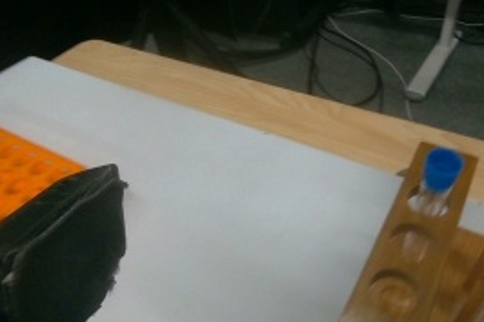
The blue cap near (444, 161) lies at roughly 18.2 centimetres from the camera.
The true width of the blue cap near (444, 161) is 1.6 centimetres.
